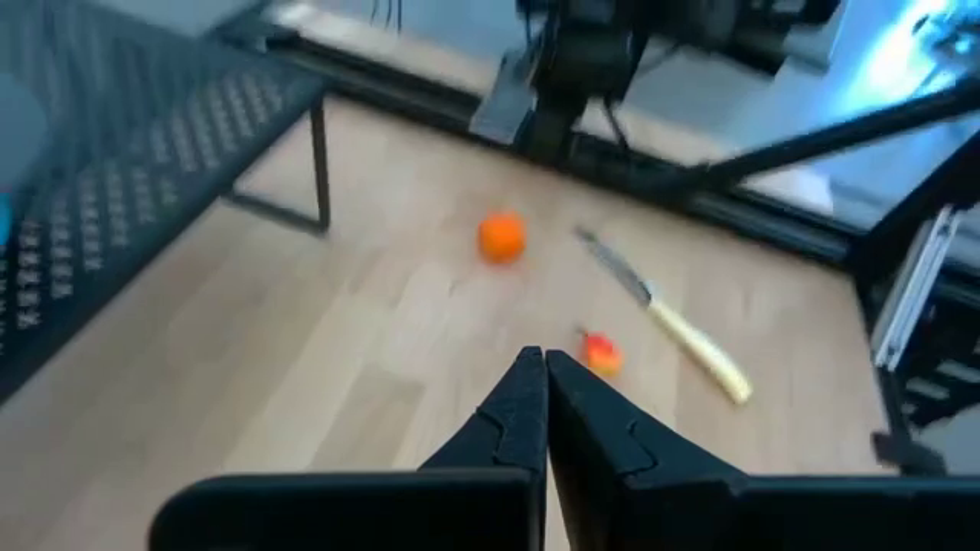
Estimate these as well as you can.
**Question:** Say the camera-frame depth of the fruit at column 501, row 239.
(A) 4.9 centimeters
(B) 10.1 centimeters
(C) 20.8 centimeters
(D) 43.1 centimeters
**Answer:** D

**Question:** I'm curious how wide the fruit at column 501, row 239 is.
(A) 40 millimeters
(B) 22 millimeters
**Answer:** A

